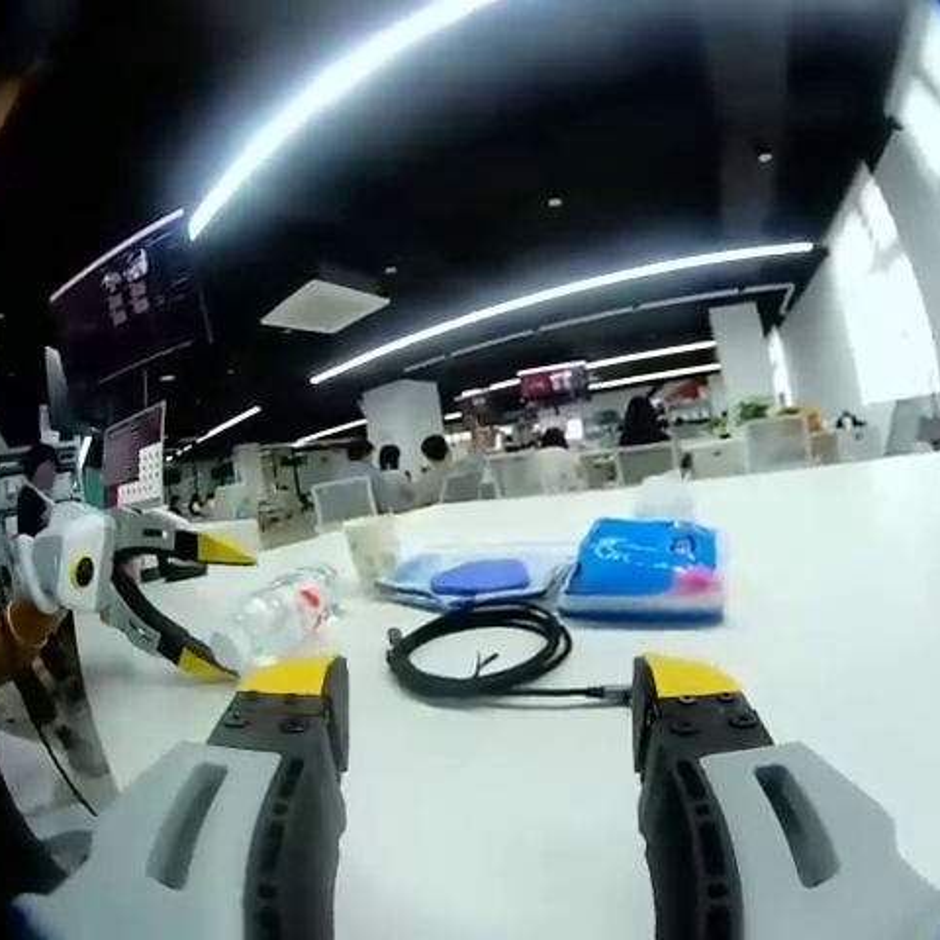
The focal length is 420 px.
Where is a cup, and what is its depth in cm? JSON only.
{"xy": [373, 537], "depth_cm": 49.8}
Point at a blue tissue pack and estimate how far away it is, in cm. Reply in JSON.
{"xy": [643, 568], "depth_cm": 29.5}
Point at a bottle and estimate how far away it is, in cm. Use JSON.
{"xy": [281, 615], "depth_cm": 30.3}
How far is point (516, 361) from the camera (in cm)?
513.9
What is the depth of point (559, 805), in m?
0.128
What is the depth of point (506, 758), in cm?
16.7
